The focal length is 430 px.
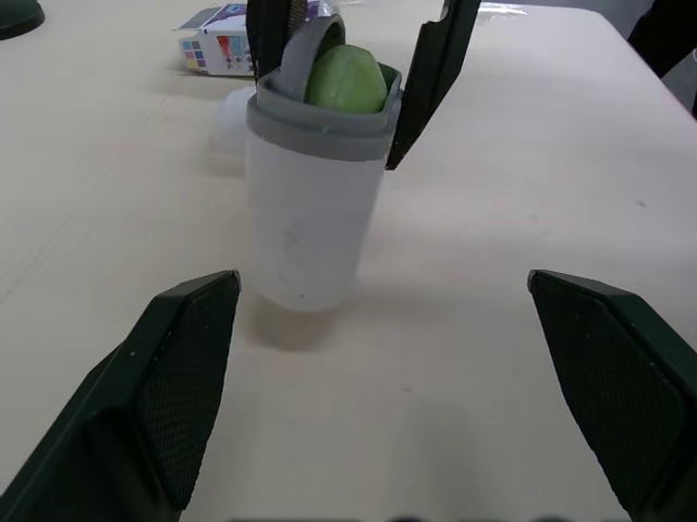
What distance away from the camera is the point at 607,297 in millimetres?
75

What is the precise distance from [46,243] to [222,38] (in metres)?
0.190

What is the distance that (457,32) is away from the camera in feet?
0.409

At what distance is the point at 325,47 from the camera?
0.127m

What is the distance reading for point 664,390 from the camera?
0.198ft

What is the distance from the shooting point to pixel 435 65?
0.423ft

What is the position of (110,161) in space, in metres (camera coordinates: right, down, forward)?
(-0.140, -0.059, 0.249)

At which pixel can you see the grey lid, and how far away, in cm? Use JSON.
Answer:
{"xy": [304, 49], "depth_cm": 11.8}

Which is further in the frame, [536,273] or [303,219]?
[303,219]

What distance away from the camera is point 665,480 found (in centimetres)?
6.1

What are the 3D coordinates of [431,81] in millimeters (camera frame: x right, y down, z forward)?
(25, -56, 131)

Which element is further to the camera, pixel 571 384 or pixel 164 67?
pixel 164 67

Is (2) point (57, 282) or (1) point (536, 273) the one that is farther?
(2) point (57, 282)

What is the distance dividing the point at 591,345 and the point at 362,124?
81mm

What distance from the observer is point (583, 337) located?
0.262 ft

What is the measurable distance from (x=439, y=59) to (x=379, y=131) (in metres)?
0.029

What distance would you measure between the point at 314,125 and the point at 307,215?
0.028 metres

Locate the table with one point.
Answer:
(489, 326)

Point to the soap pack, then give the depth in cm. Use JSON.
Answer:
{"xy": [218, 49], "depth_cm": 31.0}

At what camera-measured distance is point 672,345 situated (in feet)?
0.211

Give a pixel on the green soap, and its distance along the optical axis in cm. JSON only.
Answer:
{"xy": [345, 79], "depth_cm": 12.4}
